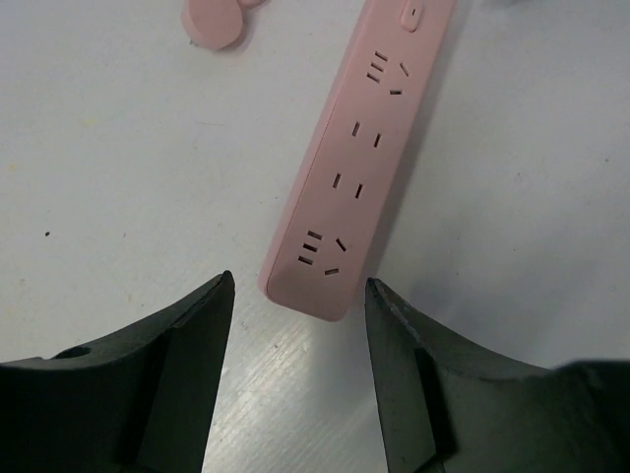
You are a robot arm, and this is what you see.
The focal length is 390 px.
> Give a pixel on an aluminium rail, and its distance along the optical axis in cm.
I'd need a view that shows the aluminium rail, and this one doesn't.
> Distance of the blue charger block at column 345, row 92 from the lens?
The camera can't see the blue charger block from here.
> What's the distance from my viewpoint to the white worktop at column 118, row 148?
Maybe 26.6cm.
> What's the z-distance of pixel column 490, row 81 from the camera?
Maybe 21.8cm.
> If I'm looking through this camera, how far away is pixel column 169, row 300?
Roughly 23.4cm.
